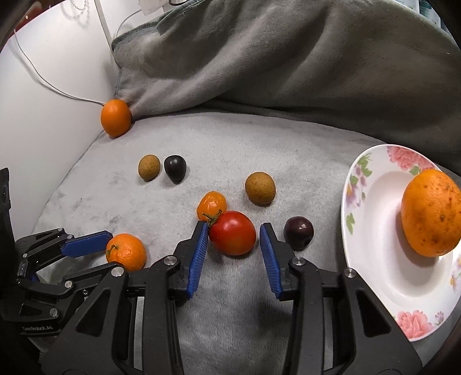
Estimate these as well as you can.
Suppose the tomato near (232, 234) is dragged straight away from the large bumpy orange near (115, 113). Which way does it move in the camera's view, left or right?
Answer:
right
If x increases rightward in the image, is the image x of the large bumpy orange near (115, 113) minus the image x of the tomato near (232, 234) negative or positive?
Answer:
negative
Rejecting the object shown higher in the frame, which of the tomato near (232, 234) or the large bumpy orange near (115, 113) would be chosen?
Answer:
the tomato
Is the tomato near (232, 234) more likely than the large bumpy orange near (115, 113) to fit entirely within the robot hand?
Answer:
yes
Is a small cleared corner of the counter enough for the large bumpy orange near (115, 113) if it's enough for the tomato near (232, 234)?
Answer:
no
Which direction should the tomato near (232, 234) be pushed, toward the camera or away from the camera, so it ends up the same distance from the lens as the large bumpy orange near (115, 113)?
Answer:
away from the camera
